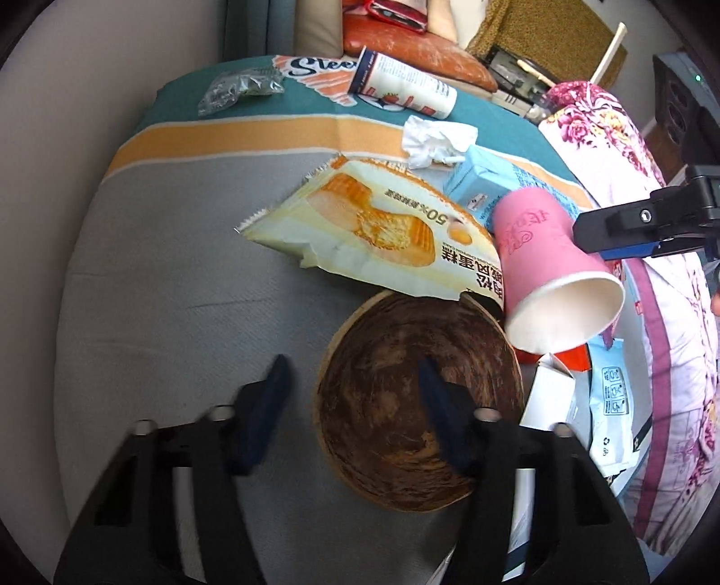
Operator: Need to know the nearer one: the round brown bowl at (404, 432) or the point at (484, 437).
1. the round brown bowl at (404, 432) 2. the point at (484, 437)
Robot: 2.
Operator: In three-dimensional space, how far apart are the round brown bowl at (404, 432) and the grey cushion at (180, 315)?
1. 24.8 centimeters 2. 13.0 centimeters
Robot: 2.
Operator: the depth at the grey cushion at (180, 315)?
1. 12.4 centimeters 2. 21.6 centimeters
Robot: 1.
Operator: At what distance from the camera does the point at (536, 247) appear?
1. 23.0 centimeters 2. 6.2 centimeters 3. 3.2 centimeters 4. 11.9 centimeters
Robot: 4.
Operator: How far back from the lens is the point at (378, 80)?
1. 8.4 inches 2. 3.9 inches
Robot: 1.
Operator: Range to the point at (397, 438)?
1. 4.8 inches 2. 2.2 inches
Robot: 1.
